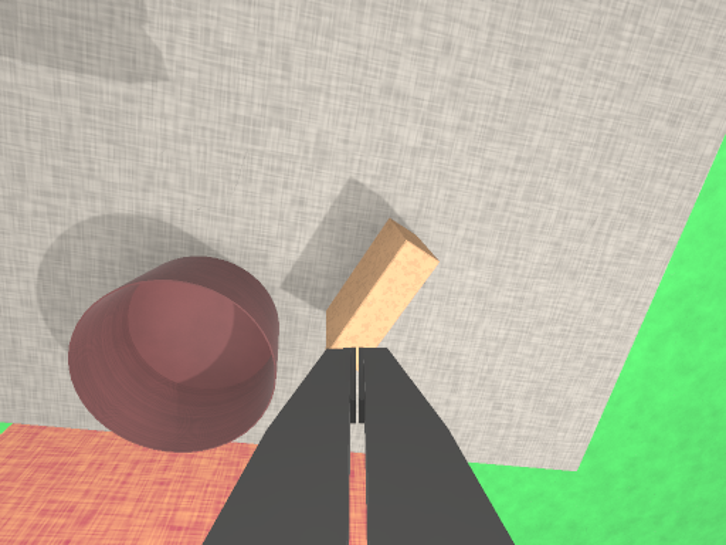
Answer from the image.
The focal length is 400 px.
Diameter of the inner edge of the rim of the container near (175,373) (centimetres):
12.2
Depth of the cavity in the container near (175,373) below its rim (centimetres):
6.3
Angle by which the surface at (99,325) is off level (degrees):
85
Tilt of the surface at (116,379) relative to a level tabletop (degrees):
85
